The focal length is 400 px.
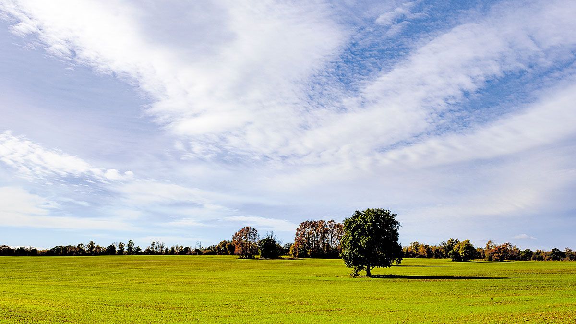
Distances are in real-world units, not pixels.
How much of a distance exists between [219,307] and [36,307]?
45.5ft

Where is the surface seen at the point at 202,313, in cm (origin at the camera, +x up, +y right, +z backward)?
(-1129, -640, -3002)

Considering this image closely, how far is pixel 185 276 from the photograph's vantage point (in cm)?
6762

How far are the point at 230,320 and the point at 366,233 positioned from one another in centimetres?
4783

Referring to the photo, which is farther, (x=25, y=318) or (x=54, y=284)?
(x=54, y=284)

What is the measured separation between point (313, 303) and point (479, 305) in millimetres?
14310

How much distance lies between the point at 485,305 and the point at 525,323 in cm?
873

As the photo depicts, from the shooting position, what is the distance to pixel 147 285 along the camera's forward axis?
50219 millimetres

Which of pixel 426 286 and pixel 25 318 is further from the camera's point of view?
pixel 426 286

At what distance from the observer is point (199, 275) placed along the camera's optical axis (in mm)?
71312

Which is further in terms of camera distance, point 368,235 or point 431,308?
point 368,235

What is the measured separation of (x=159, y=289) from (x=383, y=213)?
42.8 meters

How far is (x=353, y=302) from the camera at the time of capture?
36.8 m

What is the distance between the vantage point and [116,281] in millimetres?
57438

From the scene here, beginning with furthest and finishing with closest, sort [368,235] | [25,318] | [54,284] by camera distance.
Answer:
[368,235]
[54,284]
[25,318]

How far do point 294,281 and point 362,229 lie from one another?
59.0 ft

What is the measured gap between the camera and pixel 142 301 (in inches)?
1404

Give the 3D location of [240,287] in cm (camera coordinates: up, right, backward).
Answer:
(-1571, -597, -5022)

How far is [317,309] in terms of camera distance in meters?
32.4

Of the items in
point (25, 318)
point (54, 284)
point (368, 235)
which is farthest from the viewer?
point (368, 235)

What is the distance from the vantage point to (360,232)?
238 ft

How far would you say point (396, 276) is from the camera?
233 ft

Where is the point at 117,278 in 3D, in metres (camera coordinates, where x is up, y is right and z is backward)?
(-17.99, -26.24, -62.00)
